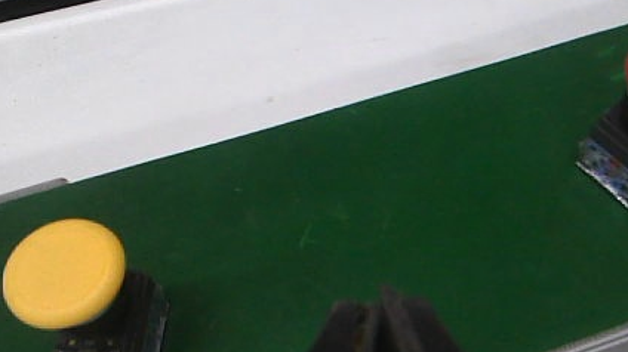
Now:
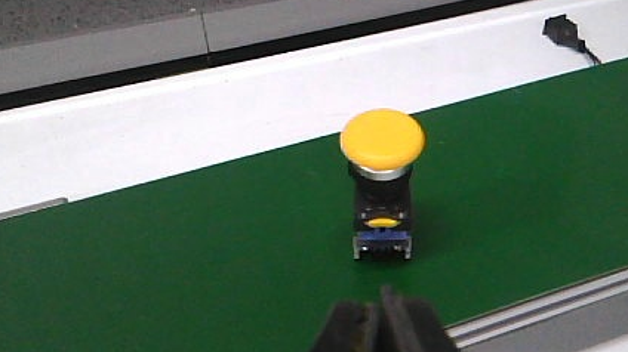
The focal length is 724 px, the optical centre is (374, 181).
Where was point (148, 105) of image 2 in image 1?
[156, 22]
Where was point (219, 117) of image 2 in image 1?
[240, 40]
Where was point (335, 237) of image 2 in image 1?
[385, 240]
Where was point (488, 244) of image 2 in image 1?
[568, 256]
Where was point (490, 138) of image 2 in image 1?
[572, 105]
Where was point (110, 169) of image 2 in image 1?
[116, 107]
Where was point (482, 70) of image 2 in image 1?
out of view
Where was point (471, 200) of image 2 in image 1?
[548, 193]
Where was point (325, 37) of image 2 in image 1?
out of view
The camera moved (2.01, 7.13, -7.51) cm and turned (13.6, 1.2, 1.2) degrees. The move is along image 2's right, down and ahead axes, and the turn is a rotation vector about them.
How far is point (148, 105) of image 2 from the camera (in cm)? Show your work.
In image 1: (156, 22)
Lens distortion: small
Without the rotation = (156, 22) rotated by (-13.6, -1.2, -1.2) degrees = (143, 201)
Parallax in y = 201 - 105 = 96 px
Pixels from centre = 201 - 181 = 20 px
Depth = (focal length · move down - pixels from centre · move ahead) / parallax = (724 · 7.13 - 20 · (-7.51)) / 96 = (5162.12 - (-150.2)) / 96 = 5312.32 / 96 = 55.3 cm
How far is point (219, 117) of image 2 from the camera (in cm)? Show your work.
In image 1: (240, 40)
Lens distortion: small
Without the rotation = (240, 40) rotated by (-13.6, -1.2, -1.2) degrees = (226, 216)
Parallax in y = 216 - 117 = 99 px
Pixels from centre = 216 - 181 = 35 px
Depth = (focal length · move down - pixels from centre · move ahead) / parallax = (724 · 7.13 - 35 · (-7.51)) / 99 = (5162.12 - (-262.85)) / 99 = 5424.97 / 99 = 54.8 cm
